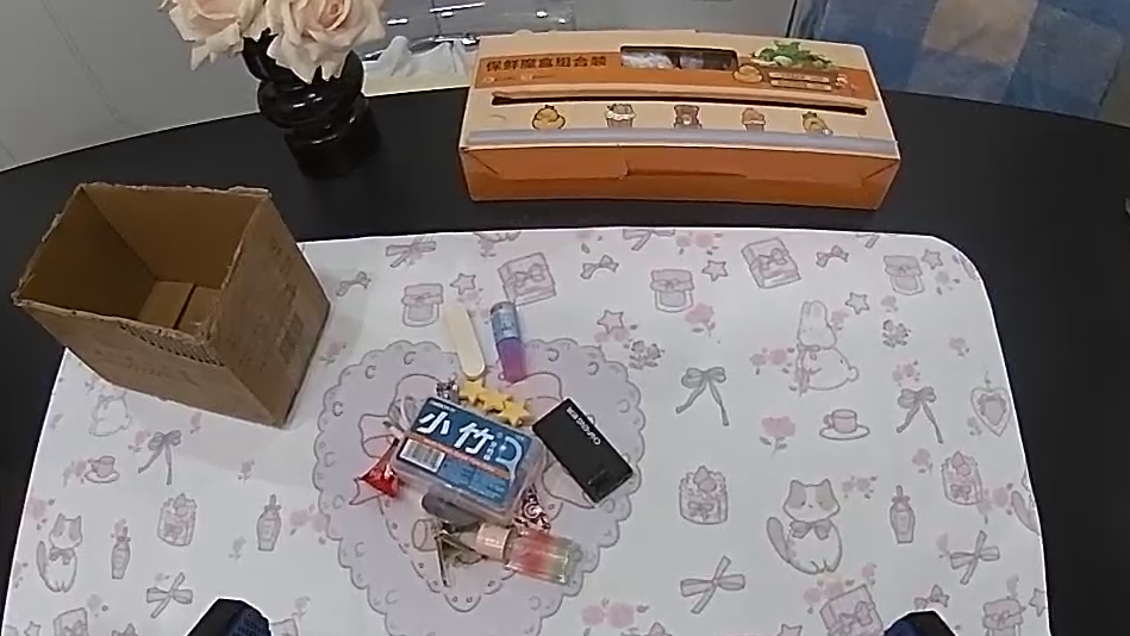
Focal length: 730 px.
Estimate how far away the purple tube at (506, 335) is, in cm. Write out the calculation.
Physical size: about 5.8 cm
Endpoints: (500, 301), (516, 381)
Apparent size = sqrt((516 - 500)^2 + (381 - 301)^2) = 82 px
Distance from the camera = focal length * physical size / apparent size = 730 * 5.8 / 82 = 51.6 cm
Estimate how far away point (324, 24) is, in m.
0.419
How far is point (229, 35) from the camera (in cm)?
41.3
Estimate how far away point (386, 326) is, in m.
0.535
